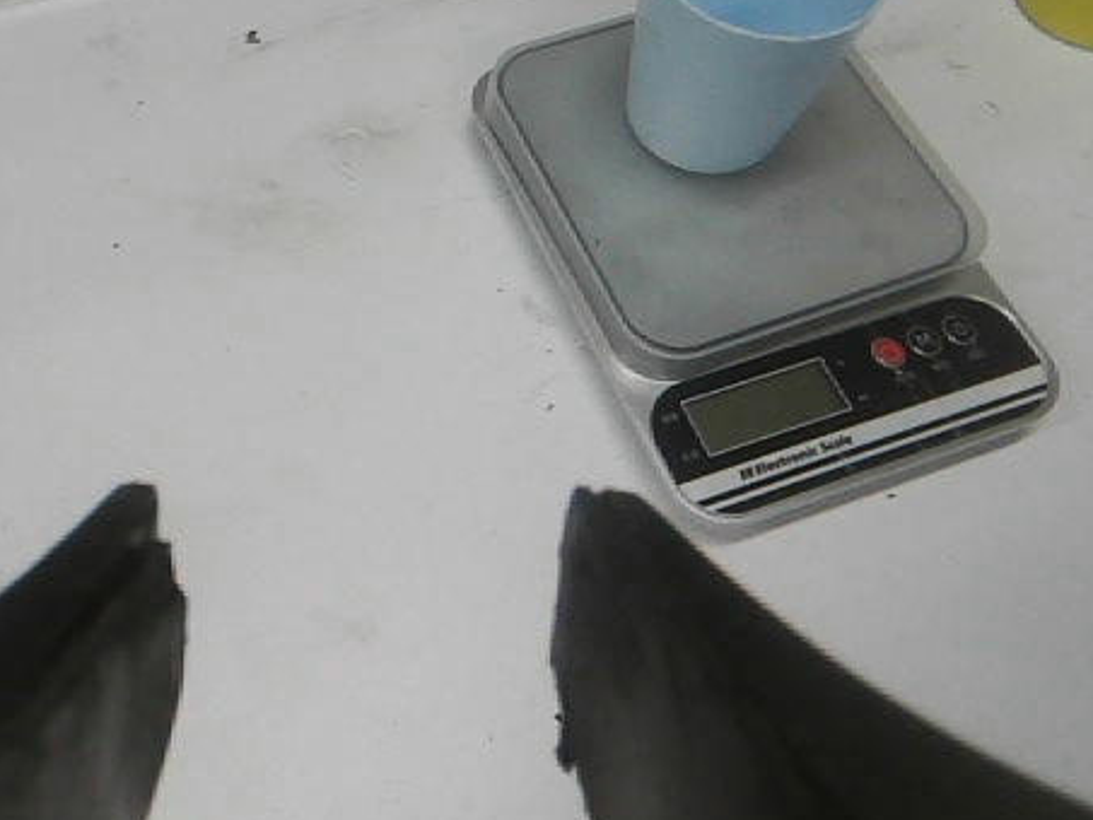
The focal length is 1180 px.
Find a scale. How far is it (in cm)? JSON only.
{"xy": [807, 341], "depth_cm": 41.1}
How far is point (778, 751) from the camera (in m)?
0.08
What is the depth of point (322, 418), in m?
0.41
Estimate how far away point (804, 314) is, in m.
0.40
